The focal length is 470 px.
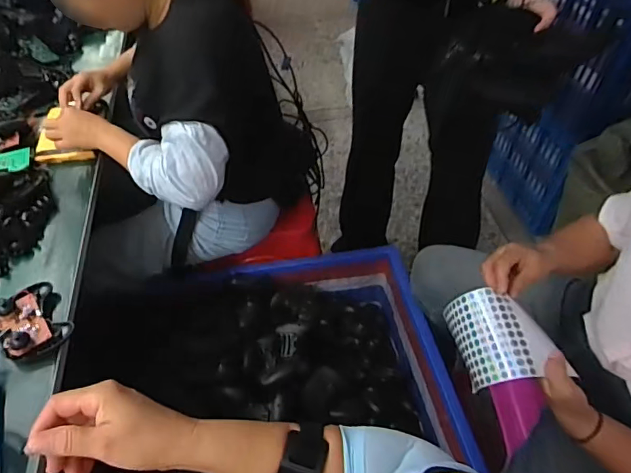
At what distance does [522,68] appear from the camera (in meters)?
0.918

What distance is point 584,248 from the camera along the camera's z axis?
2.919 feet

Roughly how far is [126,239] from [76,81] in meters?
0.349

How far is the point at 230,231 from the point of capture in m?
1.051

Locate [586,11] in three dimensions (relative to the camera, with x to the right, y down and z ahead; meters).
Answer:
(0.756, -0.631, 1.372)

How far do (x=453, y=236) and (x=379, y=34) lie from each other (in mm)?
621

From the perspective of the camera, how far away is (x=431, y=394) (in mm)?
1059

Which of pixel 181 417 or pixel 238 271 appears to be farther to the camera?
pixel 238 271

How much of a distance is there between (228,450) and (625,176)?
1.324 meters

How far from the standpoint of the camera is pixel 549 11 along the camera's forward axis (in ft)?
2.903

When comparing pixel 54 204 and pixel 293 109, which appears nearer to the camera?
pixel 54 204

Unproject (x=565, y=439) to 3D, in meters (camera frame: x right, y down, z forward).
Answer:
(0.341, 0.278, 0.669)

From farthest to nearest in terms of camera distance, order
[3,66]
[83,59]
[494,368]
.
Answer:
1. [83,59]
2. [3,66]
3. [494,368]

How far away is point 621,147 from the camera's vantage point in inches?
52.83

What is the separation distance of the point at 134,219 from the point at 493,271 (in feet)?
2.520

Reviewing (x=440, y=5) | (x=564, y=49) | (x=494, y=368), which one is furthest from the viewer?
(x=440, y=5)

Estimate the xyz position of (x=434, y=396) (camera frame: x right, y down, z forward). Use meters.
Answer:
(0.255, 0.345, 1.041)

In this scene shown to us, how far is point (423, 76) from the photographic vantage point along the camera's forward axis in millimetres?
1072

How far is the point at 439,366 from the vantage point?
3.364 feet

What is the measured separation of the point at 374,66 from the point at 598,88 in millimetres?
716

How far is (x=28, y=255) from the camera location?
761 millimetres

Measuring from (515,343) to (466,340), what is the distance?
2.79 inches

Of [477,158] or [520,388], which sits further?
[477,158]
